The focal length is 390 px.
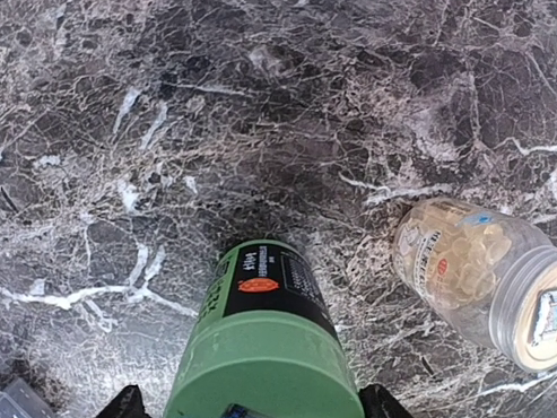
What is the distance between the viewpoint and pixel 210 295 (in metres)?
0.139

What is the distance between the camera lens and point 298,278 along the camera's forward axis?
13.8cm

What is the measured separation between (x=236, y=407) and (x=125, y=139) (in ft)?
0.437

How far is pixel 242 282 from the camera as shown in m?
0.130

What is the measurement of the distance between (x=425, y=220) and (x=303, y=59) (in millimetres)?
91

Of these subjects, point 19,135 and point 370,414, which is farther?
point 19,135

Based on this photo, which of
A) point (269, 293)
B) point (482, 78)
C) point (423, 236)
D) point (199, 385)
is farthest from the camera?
point (482, 78)

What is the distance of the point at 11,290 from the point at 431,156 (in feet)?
0.767

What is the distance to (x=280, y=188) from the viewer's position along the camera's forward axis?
17.9 centimetres

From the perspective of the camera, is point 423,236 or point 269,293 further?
point 423,236

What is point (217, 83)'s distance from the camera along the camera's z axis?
0.168 m

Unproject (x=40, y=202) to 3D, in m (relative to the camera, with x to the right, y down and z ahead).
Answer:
(-0.119, -0.003, 0.169)

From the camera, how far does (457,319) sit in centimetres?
12.9

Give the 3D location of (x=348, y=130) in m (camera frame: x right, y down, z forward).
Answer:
(0.033, -0.037, 0.177)

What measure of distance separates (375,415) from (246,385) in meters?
0.031

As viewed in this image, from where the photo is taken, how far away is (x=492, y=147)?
0.607ft

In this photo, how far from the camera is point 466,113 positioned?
181mm

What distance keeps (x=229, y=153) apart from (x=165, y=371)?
0.120 m

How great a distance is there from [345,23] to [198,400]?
0.167 meters

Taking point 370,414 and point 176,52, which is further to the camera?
point 176,52

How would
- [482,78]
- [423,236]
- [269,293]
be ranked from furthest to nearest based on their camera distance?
[482,78]
[423,236]
[269,293]

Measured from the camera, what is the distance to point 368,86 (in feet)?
0.573

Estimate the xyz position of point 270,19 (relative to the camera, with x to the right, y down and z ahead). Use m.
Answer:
(-0.003, -0.088, 0.166)
